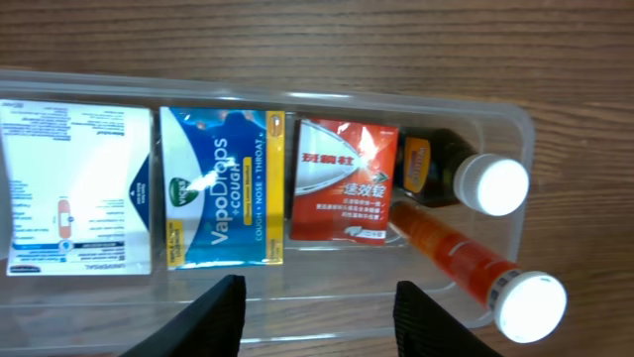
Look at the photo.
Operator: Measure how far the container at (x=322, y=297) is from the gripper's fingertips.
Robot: Estimated at 198 millimetres.
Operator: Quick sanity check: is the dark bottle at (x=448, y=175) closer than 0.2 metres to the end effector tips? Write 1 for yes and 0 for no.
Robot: 1
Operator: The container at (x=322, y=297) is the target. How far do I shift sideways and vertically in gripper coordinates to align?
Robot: Go 4 millimetres to the right and 144 millimetres down.
